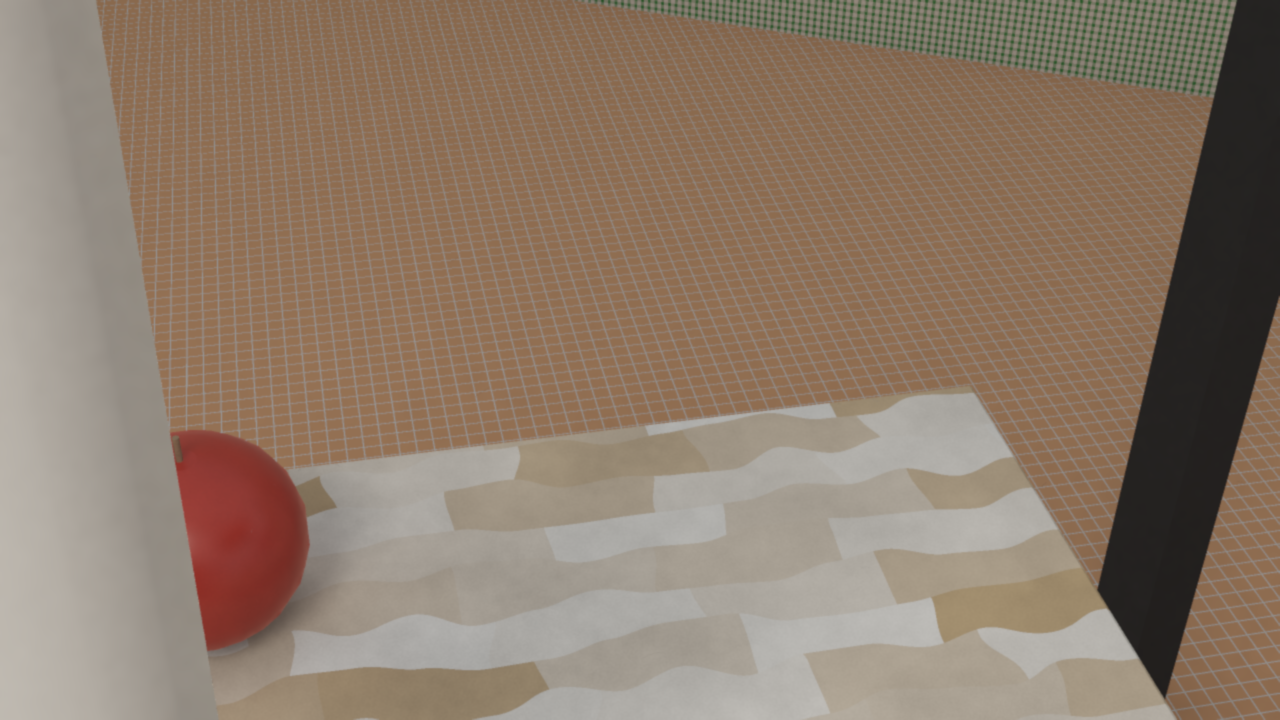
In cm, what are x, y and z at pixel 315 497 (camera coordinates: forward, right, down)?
(69.6, -13.3, 5.6)

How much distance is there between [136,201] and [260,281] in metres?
0.28

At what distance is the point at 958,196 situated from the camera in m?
2.39

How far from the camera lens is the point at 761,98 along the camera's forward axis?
8.599 ft

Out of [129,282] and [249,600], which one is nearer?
[129,282]

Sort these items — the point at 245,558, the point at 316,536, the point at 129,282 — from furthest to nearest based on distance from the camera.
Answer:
1. the point at 316,536
2. the point at 245,558
3. the point at 129,282

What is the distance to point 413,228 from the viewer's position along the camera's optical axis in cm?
229.9

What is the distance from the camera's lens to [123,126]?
99.20 inches

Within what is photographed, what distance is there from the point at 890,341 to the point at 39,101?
76.15 inches

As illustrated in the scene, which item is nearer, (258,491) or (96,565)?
(96,565)

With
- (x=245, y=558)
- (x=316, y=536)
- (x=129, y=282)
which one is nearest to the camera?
(x=129, y=282)

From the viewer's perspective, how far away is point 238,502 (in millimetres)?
589

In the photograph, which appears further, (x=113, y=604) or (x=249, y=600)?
(x=249, y=600)

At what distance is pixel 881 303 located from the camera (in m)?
2.17

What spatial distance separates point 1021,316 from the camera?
84.57 inches

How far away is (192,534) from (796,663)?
0.22m

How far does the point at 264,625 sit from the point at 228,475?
0.192 ft

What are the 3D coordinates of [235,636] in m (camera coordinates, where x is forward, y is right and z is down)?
(0.601, -0.144, 0.098)

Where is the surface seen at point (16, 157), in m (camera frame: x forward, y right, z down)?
(0.204, -0.075, -0.024)

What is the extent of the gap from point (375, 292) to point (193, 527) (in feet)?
5.28

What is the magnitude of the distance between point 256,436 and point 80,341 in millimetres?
1748

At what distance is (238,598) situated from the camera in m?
0.59

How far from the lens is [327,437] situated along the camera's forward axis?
6.336 feet
